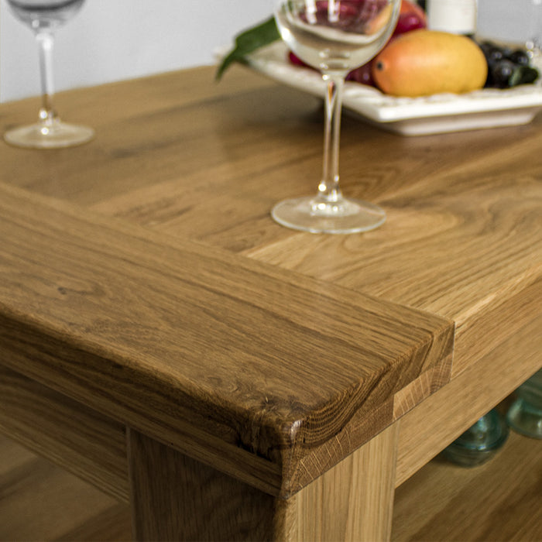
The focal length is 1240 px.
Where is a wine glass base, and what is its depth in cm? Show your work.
Pixel: (328, 215)
Edges: (271, 213), (385, 217)
Apparent span = √((385 - 271)² + (217 - 213)²) = 114 px
Physical span ≈ 7.0 cm
Distance from the camera = focal length × physical span / apparent span = 1240 × 7.0 / 114 = 76.1 cm
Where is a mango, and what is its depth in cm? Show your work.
Pixel: (429, 64)
Edges: (372, 67), (486, 63)
Apparent span = √((486 - 372)² + (67 - 63)²) = 114 px
Physical span ≈ 8.9 cm
Distance from the camera = focal length × physical span / apparent span = 1240 × 8.9 / 114 = 96.8 cm
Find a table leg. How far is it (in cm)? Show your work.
Pixel: (254, 510)
Edges: (131, 496), (391, 499)
Apparent span = √((391 - 131)² + (499 - 496)²) = 260 px
Physical span ≈ 13.2 cm
Distance from the camera = focal length × physical span / apparent span = 1240 × 13.2 / 260 = 63.0 cm
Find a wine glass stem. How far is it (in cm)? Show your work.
Pixel: (331, 140)
Edges: (328, 202), (333, 73)
Apparent span = √((333 - 328)² + (202 - 73)²) = 129 px
Physical span ≈ 7.9 cm
Distance from the camera = focal length × physical span / apparent span = 1240 × 7.9 / 129 = 75.9 cm
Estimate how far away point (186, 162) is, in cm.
87.1
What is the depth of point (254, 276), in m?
0.68
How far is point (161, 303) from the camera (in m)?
0.65
